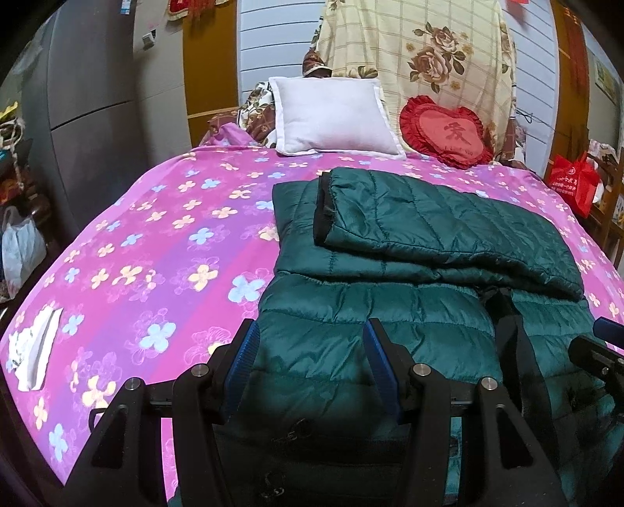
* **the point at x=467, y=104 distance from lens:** 0.753 m
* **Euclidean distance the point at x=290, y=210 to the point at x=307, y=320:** 0.139 m
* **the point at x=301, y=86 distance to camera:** 0.671 m
